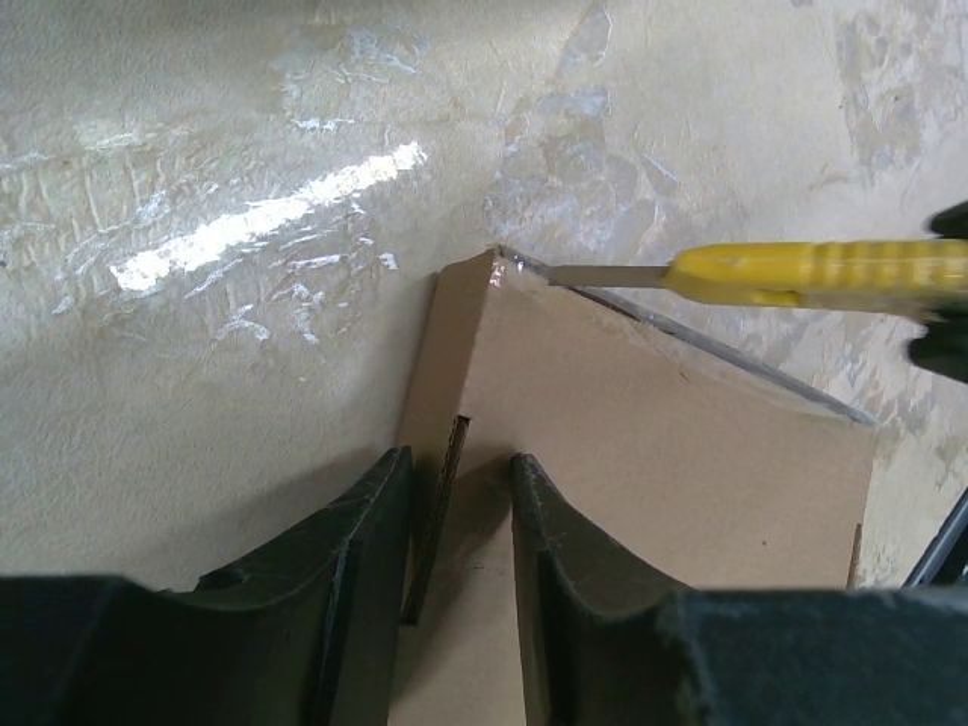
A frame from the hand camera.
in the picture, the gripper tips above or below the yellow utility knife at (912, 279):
below
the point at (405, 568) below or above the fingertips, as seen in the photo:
below
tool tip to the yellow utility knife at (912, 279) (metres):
0.10
